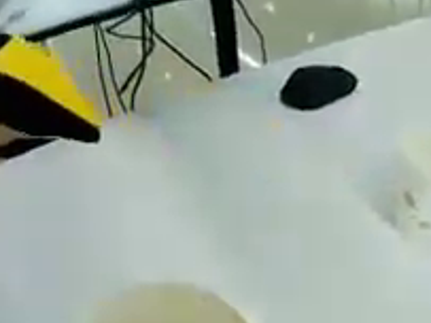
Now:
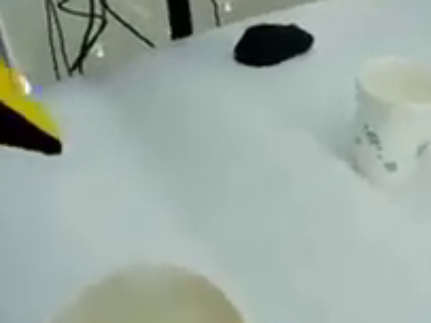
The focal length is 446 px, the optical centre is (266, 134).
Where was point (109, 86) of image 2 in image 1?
[160, 125]
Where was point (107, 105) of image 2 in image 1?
[158, 144]
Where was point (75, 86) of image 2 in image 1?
[127, 124]
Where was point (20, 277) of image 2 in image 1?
[83, 316]
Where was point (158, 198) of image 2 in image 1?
[209, 245]
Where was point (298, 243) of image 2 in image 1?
[335, 293]
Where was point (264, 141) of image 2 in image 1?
[307, 189]
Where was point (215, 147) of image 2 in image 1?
[262, 195]
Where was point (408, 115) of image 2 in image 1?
out of view
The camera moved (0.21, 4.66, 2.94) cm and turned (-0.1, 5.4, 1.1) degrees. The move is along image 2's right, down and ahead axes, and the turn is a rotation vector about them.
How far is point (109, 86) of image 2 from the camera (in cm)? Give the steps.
Match in image 1: (160, 125)
Lens distortion: too large to triangulate
Depth by eye ≈ 48.7 cm
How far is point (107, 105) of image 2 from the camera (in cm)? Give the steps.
Match in image 1: (158, 144)
Lens distortion: too large to triangulate
Depth by eye ≈ 45.5 cm
